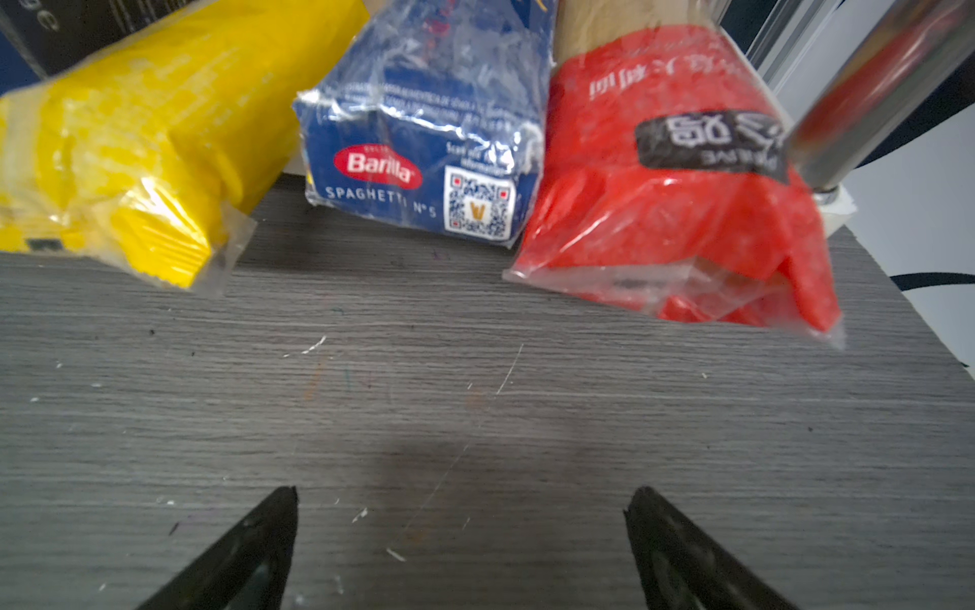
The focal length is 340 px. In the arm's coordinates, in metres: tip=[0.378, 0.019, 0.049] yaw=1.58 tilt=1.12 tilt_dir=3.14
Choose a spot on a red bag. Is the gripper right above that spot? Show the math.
Red bag: pixel (676, 201)
Spot straight below the gripper: (459, 524)
Error right in the picture ≈ 0.046 m
Error up in the picture ≈ 0.046 m
Picture right, in the arm's axes = (cos(yaw), sin(yaw)) = (cos(1.58), sin(1.58)) = (-0.009, 1.000)
Picture up, in the arm's axes = (-sin(yaw), cos(yaw)) = (-1.000, -0.009)
Move = error right × picture right + error up × picture up = 0.046 × (-0.009, 1.000) + 0.046 × (-1.000, -0.009) = (-0.046, 0.046) m
New position = tip + move = (0.378, 0.019) + (-0.046, 0.046) = (0.332, 0.065) m
Length of the move = √((-0.046)² + 0.046²) = 0.065 m
Lined up (within 0.02 m)? 0.065 ≥ 0.02, so no
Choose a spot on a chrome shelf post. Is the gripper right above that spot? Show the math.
Chrome shelf post: pixel (870, 95)
Spot straight below the gripper: (459, 524)
Error right in the picture ≈ 0.132 m
Error up in the picture ≈ 0.101 m
Picture right, in the arm's axes = (cos(yaw), sin(yaw)) = (cos(1.58), sin(1.58)) = (-0.009, 1.000)
Picture up, in the arm's axes = (-sin(yaw), cos(yaw)) = (-1.000, -0.009)
Move = error right × picture right + error up × picture up = 0.132 × (-0.009, 1.000) + 0.101 × (-1.000, -0.009) = (-0.102, 0.131) m
New position = tip + move = (0.378, 0.019) + (-0.102, 0.131) = (0.276, 0.150) m
Length of the move = √((-0.102)² + 0.131²) = 0.166 m
Lined up (within 0.02 m)? 0.166 ≥ 0.02, so no
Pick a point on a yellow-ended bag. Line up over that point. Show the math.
Yellow-ended bag: pixel (132, 158)
Spot straight below the gripper: (459, 524)
Error right in the picture ≈ -0.081 m
Error up in the picture ≈ 0.062 m
Picture right, in the arm's axes = (cos(yaw), sin(yaw)) = (cos(1.58), sin(1.58)) = (-0.009, 1.000)
Picture up, in the arm's axes = (-sin(yaw), cos(yaw)) = (-1.000, -0.009)
Move = error right × picture right + error up × picture up = -0.081 × (-0.009, 1.000) + 0.062 × (-1.000, -0.009) = (-0.061, -0.082) m
New position = tip + move = (0.378, 0.019) + (-0.061, -0.082) = (0.317, -0.063) m
Length of the move = √((-0.061)² + (-0.082)²) = 0.102 m
Lined up to begin with (within 0.02 m)? 0.102 ≥ 0.02, so no
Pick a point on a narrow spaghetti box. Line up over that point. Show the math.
Narrow spaghetti box: pixel (432, 132)
Spot straight below the gripper: (459, 524)
Error right in the picture ≈ -0.009 m
Error up in the picture ≈ 0.068 m
Picture right, in the arm's axes = (cos(yaw), sin(yaw)) = (cos(1.58), sin(1.58)) = (-0.009, 1.000)
Picture up, in the arm's axes = (-sin(yaw), cos(yaw)) = (-1.000, -0.009)
Move = error right × picture right + error up × picture up = -0.009 × (-0.009, 1.000) + 0.068 × (-1.000, -0.009) = (-0.068, -0.010) m
New position = tip + move = (0.378, 0.019) + (-0.068, -0.010) = (0.310, 0.009) m
Length of the move = √((-0.068)² + (-0.010)²) = 0.069 m
Lined up to begin with (within 0.02 m)? 0.069 ≥ 0.02, so no
